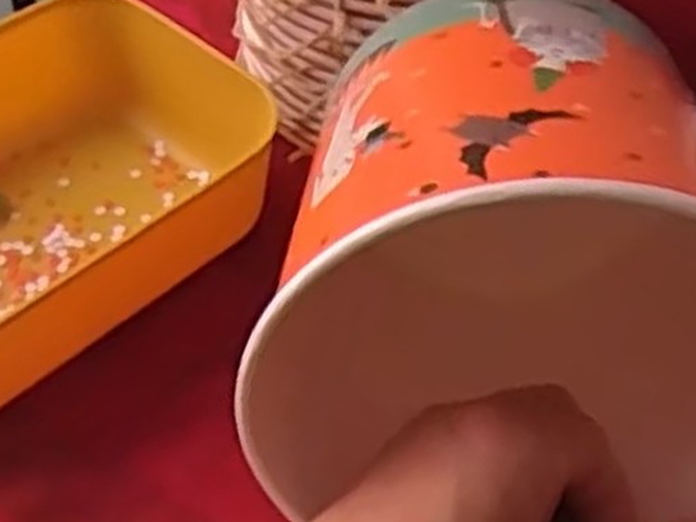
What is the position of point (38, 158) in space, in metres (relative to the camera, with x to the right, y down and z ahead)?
(-0.146, -0.048, 0.502)

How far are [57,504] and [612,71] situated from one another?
23.0cm

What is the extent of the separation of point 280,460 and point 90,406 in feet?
0.35

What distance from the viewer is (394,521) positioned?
0.947 feet

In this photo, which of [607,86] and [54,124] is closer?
[607,86]

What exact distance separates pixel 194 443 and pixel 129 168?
151mm

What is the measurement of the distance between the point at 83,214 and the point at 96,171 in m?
0.03

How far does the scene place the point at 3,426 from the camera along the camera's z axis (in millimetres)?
387

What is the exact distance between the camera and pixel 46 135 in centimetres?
49.9

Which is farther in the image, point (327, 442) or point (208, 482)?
point (208, 482)

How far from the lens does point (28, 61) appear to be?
0.47 m

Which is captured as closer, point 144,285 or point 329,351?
point 329,351

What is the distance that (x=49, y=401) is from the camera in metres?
0.40

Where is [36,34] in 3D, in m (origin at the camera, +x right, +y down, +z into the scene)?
(-0.138, -0.100, 0.469)

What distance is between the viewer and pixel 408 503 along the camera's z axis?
291 mm

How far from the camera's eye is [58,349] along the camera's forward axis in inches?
15.48

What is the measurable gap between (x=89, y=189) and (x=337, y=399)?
7.87 inches

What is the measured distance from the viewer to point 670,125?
292 mm

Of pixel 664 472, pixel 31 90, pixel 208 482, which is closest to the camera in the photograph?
pixel 664 472

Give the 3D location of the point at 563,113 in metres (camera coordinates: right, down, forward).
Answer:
(0.055, -0.038, 0.284)

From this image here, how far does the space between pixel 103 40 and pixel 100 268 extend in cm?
15.2

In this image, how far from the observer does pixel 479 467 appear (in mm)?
290

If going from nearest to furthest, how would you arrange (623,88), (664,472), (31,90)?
1. (623,88)
2. (664,472)
3. (31,90)
